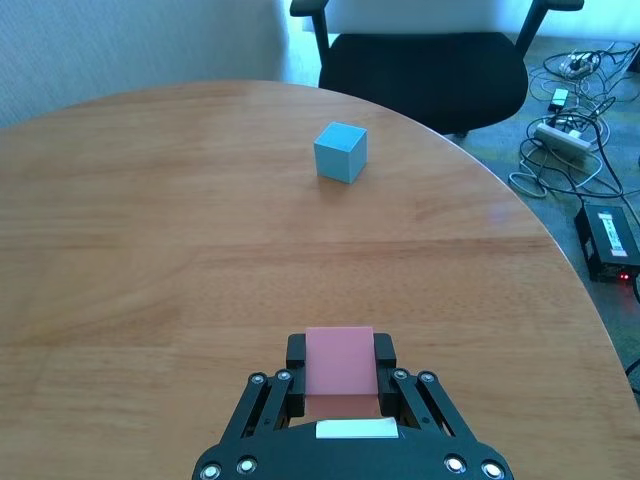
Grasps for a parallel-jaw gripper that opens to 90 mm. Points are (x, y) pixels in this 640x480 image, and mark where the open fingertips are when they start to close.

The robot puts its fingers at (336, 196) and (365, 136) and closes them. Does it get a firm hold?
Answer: Yes

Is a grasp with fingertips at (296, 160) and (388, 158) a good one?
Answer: Yes

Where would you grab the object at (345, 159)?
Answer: [[313, 152], [372, 170]]

